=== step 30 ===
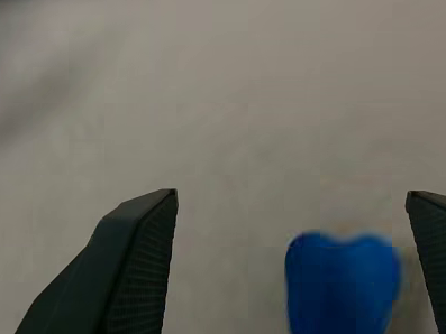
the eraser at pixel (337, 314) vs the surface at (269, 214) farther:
The surface at (269, 214)
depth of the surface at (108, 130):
8 in
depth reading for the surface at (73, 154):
8 in
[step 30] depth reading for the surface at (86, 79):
8 in
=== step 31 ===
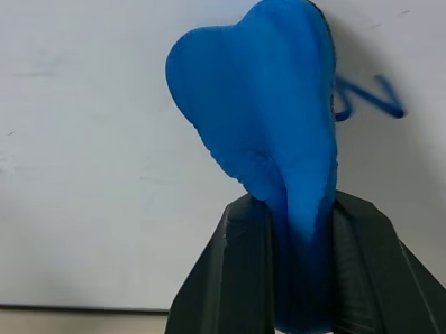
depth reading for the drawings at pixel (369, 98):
4 in
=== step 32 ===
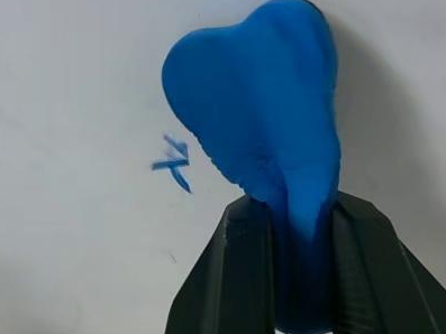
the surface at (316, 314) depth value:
3 in
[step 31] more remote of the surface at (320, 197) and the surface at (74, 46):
The surface at (74, 46)
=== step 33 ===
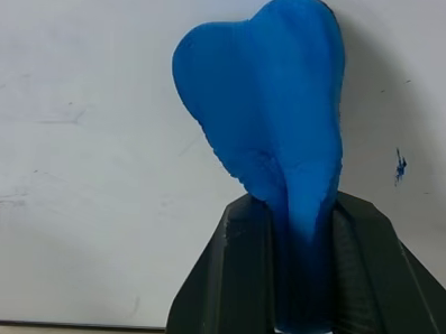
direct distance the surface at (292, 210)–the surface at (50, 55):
3 in
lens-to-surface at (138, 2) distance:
4 in
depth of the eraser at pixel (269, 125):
4 in
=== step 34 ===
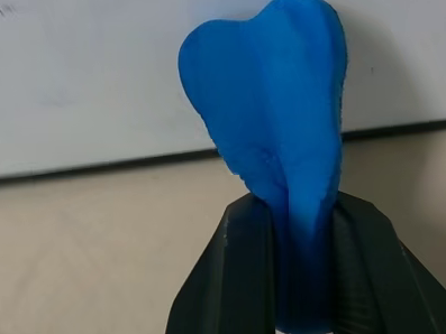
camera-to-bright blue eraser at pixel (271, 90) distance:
4 in
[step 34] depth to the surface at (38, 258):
5 in
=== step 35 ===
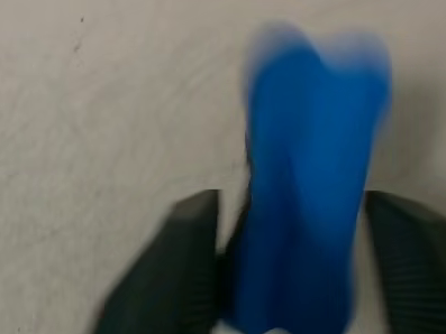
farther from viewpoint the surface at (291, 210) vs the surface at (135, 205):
The surface at (135, 205)
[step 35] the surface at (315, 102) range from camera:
4 in
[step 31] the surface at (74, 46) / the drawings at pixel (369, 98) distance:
3 in
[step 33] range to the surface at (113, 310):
8 in
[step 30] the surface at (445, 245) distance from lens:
3 in
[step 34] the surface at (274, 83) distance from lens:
4 in
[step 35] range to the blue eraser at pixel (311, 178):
4 in
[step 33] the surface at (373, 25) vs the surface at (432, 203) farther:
The surface at (432, 203)
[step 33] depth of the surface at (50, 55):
4 in
